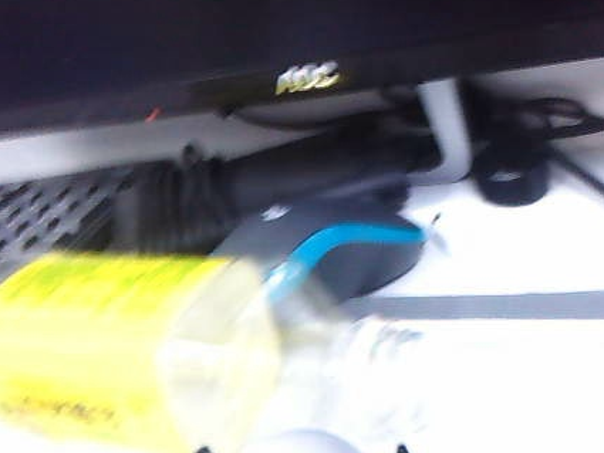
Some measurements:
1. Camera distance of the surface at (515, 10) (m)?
In camera coordinates, the surface at (515, 10) has a depth of 0.215 meters.
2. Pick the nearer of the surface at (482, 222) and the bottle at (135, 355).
In the depth comparison of the surface at (482, 222) and the bottle at (135, 355), the closer one is the bottle at (135, 355).
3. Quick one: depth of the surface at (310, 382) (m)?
Measured from the camera, the surface at (310, 382) is 0.225 meters away.
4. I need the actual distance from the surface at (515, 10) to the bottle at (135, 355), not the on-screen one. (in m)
The distance separating the surface at (515, 10) and the bottle at (135, 355) is roughly 0.166 meters.
